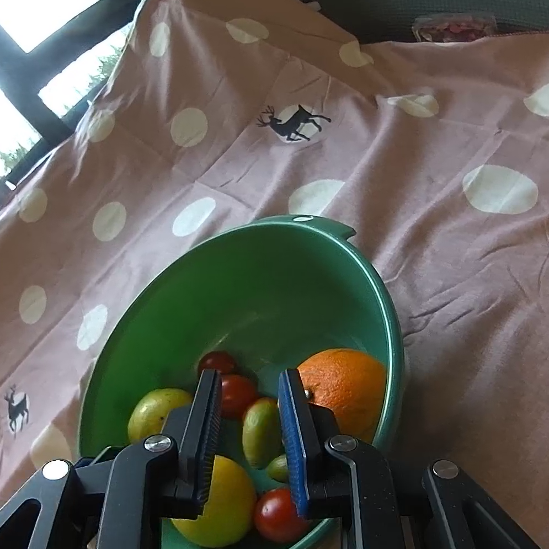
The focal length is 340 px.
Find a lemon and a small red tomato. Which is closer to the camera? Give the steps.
Lemon: pixel (225, 520), depth ≈ 14.7 cm
Small red tomato: pixel (238, 390), depth ≈ 21.1 cm
Compare the depths: 14.7 < 21.1
Closer: lemon
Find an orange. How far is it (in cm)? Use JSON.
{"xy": [345, 380], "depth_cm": 14.5}
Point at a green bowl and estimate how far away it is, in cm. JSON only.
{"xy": [275, 291], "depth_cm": 23.5}
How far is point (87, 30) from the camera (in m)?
0.874
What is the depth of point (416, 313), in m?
0.200
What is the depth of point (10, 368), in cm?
46.2
